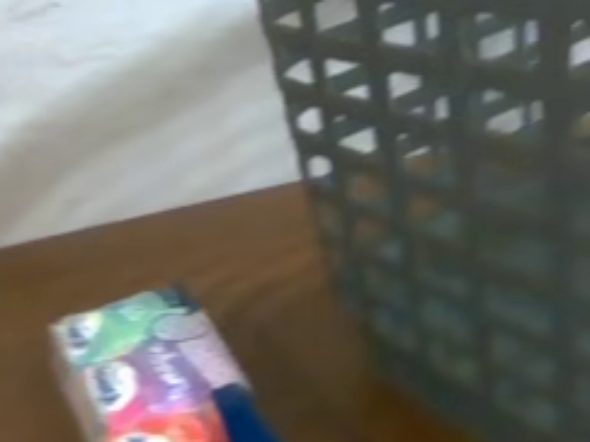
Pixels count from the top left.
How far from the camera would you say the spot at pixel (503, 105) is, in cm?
Roughly 25.2 centimetres
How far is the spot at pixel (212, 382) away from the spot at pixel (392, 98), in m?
Roughly 0.131 metres
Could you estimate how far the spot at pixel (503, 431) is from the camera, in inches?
Roughly 13.2 inches
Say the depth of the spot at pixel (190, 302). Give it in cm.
Roughly 37.4 centimetres
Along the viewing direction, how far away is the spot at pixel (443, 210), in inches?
Roughly 11.3 inches
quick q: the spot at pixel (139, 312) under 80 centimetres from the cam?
Yep
